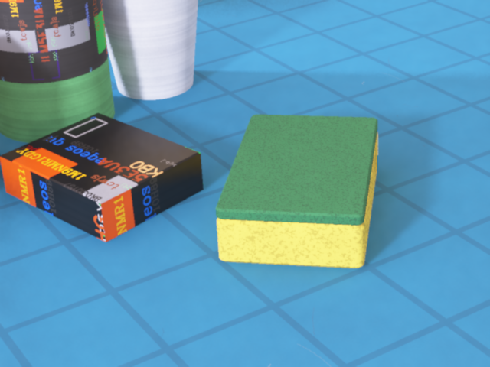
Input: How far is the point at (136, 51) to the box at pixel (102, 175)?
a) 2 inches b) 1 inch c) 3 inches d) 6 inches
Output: d
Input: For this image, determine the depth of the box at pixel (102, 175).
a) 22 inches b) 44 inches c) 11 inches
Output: a
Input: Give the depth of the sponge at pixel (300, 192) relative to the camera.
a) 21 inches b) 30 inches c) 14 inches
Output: a
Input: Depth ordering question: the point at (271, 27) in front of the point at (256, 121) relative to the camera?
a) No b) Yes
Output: a
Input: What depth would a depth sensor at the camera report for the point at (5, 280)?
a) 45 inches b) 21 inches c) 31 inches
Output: b
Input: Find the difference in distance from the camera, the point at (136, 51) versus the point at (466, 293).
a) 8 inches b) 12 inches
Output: a
